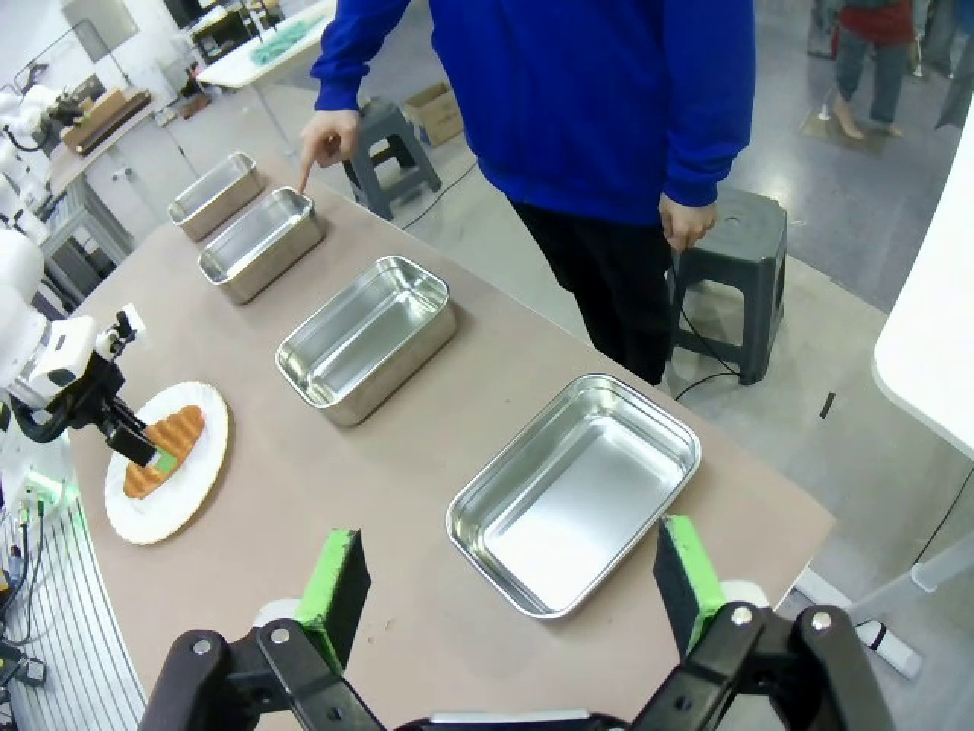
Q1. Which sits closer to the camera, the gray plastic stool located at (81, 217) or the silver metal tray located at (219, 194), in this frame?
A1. The silver metal tray.

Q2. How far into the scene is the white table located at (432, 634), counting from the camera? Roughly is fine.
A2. 16 inches.

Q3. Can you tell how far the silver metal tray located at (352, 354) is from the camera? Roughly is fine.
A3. 24 inches.

